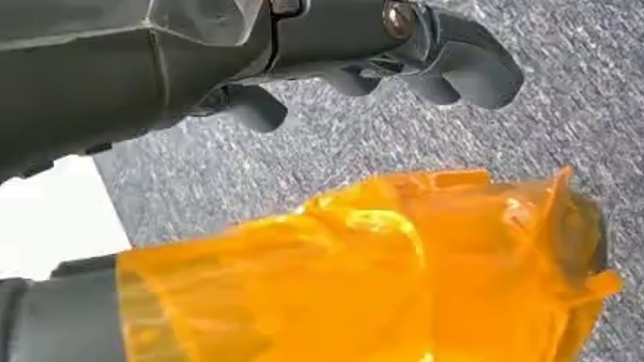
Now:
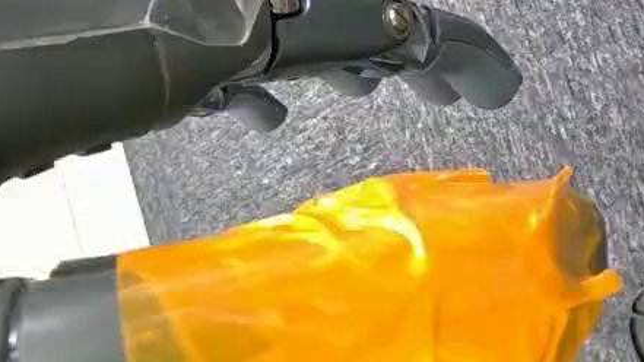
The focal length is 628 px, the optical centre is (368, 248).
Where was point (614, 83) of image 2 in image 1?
[593, 145]
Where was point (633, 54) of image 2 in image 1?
[601, 115]
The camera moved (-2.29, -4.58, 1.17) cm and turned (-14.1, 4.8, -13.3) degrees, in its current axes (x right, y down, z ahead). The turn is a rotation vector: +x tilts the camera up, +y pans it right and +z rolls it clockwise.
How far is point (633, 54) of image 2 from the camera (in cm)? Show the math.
Match in image 1: (601, 115)
Lens distortion: small
Without the rotation = (601, 115) rotated by (14.1, -4.8, 13.3) degrees = (601, 6)
Disparity in y = 6 - 54 = -48 px
Pixels from centre = 6 - 248 = -242 px
Depth = (focal length · move down - pixels from centre · move ahead) / disparity = (628 · (-4.58) - (-242) · 1.17) / (-48) = (-2876.24 - (-283.14)) / (-48) = -2593.1 / (-48) = 54.0 cm
